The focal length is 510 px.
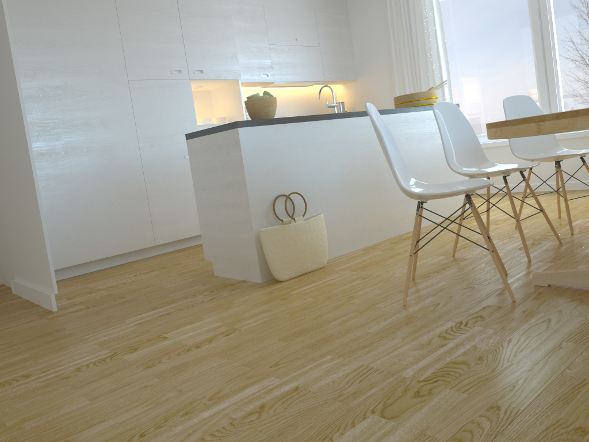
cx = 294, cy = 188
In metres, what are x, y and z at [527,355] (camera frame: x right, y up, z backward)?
(0.72, -0.51, -1.57)

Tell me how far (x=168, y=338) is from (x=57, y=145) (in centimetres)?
239

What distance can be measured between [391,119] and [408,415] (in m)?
2.78

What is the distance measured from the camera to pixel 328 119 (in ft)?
11.2

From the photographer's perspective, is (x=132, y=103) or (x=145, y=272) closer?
(x=145, y=272)

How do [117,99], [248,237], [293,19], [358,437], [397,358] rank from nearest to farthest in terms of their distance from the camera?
[358,437] → [397,358] → [248,237] → [117,99] → [293,19]

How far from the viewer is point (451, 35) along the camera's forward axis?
5.64m

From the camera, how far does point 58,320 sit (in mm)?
2785

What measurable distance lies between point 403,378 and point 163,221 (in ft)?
11.0

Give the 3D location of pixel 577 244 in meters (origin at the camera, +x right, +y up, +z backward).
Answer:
(1.56, -0.31, -2.80)

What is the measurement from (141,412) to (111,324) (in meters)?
1.10

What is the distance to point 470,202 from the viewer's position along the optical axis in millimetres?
2159

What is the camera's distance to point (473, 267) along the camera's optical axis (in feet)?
8.70

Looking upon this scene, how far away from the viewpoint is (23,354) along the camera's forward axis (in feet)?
7.50

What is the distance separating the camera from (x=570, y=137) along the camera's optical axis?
4.76 m

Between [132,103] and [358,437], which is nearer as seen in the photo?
[358,437]

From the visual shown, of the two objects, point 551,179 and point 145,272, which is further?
point 551,179

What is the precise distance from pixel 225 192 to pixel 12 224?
161 centimetres

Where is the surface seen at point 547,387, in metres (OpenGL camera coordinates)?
(0.68, -0.53, -1.37)

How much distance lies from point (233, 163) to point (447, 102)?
1.35m

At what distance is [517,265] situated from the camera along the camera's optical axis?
257 centimetres

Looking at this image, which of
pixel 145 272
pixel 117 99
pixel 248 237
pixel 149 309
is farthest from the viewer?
pixel 117 99

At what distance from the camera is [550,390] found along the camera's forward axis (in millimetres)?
1349
